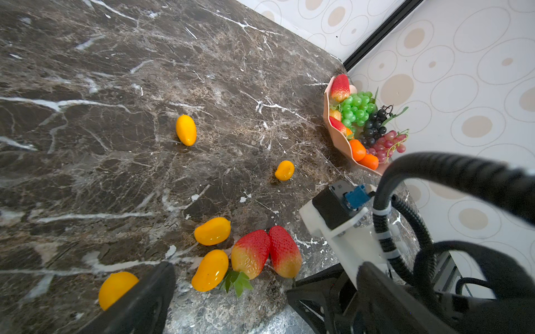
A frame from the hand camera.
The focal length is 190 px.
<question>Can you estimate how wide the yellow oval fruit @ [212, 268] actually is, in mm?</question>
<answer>27</answer>
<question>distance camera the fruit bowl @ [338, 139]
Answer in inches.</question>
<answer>14.7</answer>
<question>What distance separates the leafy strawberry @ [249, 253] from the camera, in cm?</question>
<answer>20.2</answer>
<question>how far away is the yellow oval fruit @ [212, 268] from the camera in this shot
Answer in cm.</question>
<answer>18.7</answer>
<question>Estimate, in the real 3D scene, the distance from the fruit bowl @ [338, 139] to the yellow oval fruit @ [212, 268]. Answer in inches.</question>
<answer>12.2</answer>
